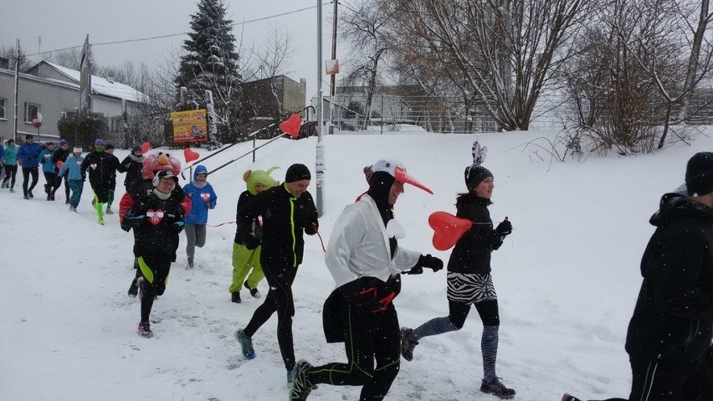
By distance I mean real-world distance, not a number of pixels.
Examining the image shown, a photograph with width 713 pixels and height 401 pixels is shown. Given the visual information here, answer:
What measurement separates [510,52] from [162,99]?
2218 centimetres

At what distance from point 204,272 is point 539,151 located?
7.35 meters

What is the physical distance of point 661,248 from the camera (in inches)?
93.6

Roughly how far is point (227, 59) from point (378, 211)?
77.5ft

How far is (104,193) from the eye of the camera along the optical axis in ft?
33.7

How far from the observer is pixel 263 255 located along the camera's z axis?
3.84 metres

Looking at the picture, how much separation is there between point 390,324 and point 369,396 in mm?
450

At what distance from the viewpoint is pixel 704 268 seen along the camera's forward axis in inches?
89.0

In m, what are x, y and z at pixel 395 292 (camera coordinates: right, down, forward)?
(0.26, 0.60, 3.09)

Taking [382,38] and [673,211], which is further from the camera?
[382,38]

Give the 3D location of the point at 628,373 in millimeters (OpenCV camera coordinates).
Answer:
(2479, 1581, 4289)

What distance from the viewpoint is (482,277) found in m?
3.77

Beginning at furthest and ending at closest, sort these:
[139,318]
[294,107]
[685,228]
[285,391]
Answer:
[294,107]
[139,318]
[285,391]
[685,228]

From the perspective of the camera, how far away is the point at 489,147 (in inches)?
435

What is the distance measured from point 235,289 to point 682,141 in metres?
8.34

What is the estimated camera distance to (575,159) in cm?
952

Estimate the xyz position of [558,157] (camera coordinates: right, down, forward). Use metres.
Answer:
(4.19, -0.89, 9.75)

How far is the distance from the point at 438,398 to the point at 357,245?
1.71 meters

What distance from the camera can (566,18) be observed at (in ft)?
34.7

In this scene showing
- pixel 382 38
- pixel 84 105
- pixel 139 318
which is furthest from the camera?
pixel 84 105

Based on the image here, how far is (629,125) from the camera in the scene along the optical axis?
885 cm

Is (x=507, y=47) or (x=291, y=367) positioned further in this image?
(x=507, y=47)

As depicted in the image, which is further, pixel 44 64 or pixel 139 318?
pixel 44 64
